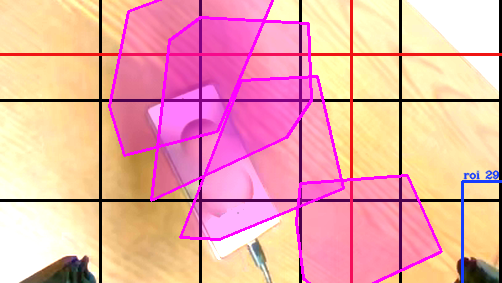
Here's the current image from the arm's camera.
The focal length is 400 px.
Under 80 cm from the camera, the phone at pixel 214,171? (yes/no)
Yes
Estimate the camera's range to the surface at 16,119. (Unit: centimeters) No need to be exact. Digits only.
35
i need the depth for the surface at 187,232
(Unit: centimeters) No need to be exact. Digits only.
39
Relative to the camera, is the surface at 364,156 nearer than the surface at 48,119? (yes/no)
No
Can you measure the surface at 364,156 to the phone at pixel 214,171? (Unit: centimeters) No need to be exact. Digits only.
21
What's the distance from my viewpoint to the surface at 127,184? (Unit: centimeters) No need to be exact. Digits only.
37
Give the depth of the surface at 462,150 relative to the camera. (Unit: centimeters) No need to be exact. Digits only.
59
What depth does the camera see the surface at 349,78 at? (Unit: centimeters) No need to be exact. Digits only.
52
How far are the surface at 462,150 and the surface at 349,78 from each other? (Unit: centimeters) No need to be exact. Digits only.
23
